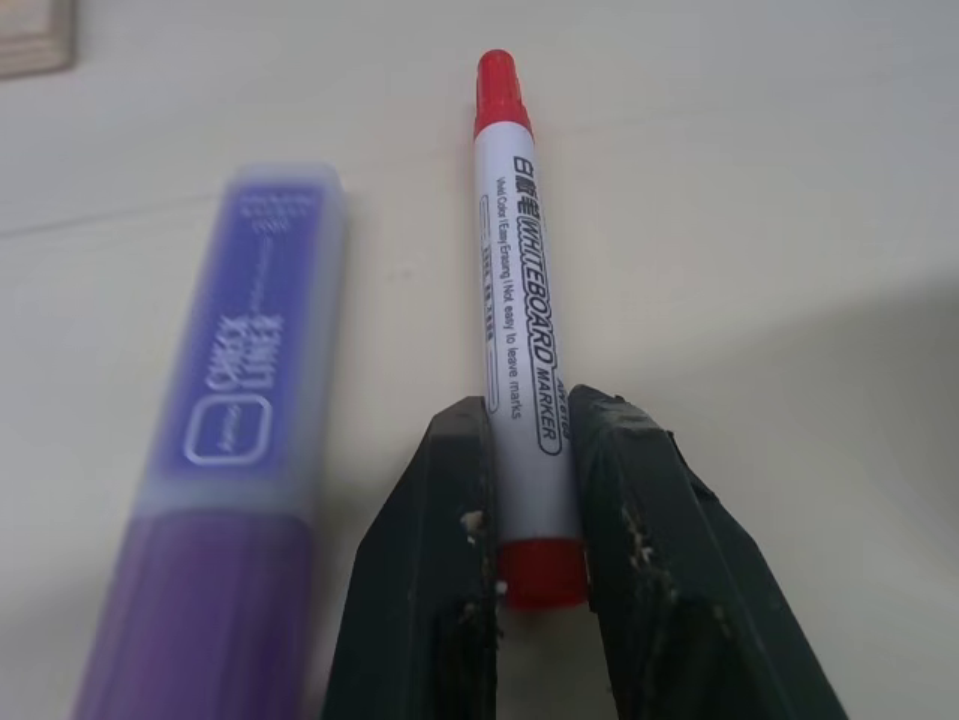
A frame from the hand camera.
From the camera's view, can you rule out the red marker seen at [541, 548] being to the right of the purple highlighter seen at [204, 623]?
No
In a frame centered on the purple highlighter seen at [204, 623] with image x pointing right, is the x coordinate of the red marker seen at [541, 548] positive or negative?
Positive
